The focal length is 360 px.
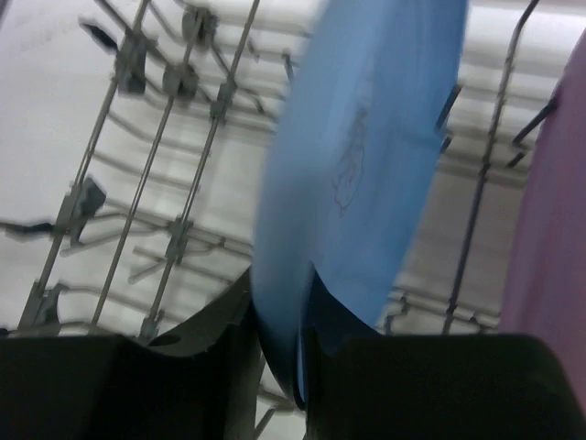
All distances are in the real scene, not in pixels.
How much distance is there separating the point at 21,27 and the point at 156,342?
1.455ft

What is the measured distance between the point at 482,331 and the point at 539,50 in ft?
0.667

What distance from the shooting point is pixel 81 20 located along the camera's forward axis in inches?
13.82

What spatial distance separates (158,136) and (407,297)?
0.746ft

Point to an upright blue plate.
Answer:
(366, 156)

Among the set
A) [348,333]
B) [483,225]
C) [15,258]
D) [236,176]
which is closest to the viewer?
[348,333]

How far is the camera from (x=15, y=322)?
0.323 meters

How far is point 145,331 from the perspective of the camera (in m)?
0.265

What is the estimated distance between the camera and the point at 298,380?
0.103m

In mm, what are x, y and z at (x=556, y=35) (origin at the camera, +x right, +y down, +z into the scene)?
(188, -134, 257)

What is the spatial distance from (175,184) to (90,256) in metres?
0.102

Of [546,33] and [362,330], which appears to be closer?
[362,330]

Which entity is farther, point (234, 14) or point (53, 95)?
point (53, 95)

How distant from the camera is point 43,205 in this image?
1.088ft

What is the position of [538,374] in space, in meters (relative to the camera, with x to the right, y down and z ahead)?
(0.021, 0.013, 0.031)

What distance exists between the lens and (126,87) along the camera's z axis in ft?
0.832

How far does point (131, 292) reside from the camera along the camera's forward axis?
0.953 ft

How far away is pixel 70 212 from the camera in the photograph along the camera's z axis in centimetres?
23.1
